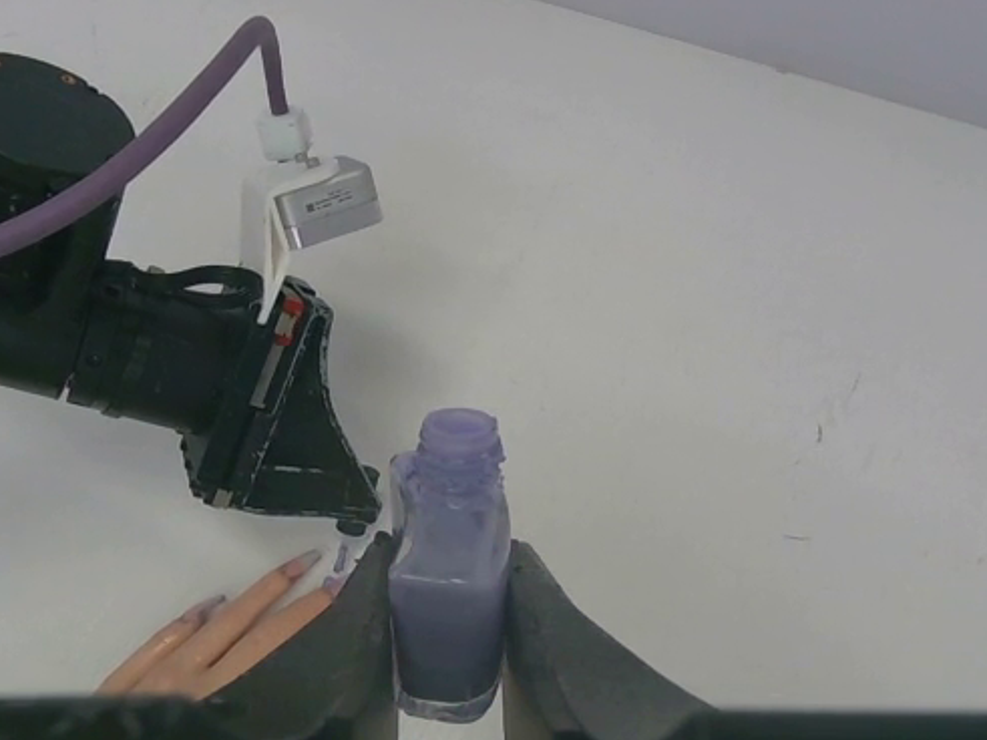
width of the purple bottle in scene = 0.7 in
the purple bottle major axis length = 2.0 in
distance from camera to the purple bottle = 4.7 in
